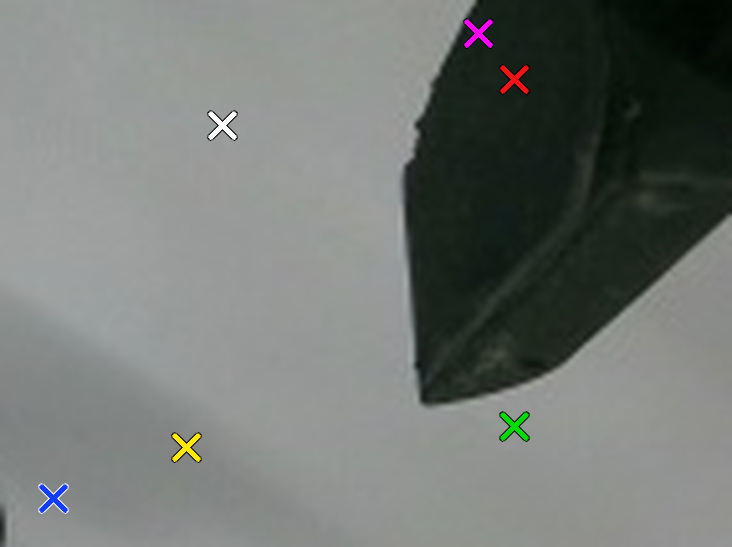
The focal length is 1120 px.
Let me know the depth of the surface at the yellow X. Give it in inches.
~10 in
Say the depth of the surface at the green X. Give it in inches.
~11 in
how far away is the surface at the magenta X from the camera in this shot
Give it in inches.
~3 in
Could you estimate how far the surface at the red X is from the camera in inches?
~3 in
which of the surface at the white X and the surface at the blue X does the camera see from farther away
The surface at the blue X
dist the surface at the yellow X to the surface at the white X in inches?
~3 in
